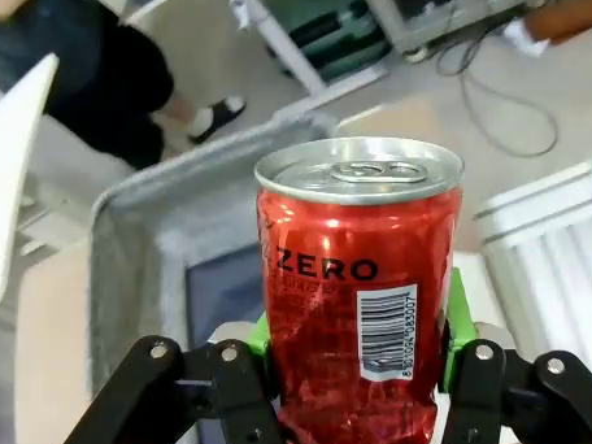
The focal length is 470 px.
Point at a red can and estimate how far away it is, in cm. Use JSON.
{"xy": [358, 212], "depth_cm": 10.1}
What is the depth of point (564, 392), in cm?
9.5
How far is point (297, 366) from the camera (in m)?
0.11
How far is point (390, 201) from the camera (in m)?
0.10
